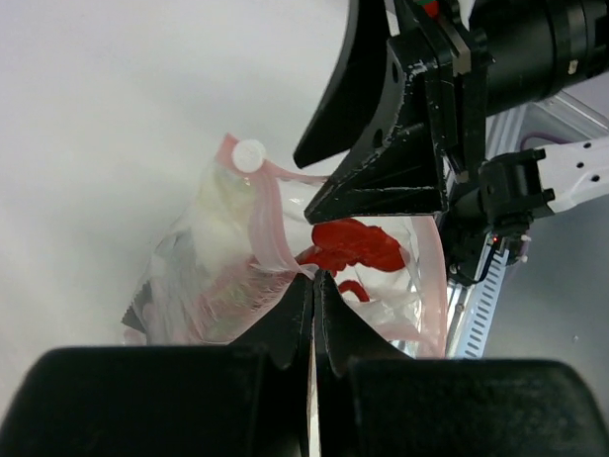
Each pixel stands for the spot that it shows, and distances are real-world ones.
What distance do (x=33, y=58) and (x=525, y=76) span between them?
0.527 m

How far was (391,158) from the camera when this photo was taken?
184mm

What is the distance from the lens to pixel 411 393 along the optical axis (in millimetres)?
31

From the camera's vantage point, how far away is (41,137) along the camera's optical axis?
44.0 centimetres

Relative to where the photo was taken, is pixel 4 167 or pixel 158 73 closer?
pixel 4 167

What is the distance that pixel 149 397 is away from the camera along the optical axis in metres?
0.032

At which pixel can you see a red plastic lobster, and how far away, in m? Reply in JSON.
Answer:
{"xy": [351, 244], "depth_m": 0.241}

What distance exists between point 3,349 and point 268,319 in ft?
1.384

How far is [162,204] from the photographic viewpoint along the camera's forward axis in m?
0.456

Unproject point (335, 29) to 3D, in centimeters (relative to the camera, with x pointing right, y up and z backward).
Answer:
(4.7, 30.1, -58.0)

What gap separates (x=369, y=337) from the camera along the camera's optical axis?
85 millimetres

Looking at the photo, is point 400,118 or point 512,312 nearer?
point 400,118

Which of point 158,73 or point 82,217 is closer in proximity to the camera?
point 82,217

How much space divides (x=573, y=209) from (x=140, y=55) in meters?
0.683

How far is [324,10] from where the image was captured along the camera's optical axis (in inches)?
22.98

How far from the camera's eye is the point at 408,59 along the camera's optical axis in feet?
0.450

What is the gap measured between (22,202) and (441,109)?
45.0 centimetres

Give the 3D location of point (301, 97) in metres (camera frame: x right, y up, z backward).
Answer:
(-0.005, 0.182, -0.536)
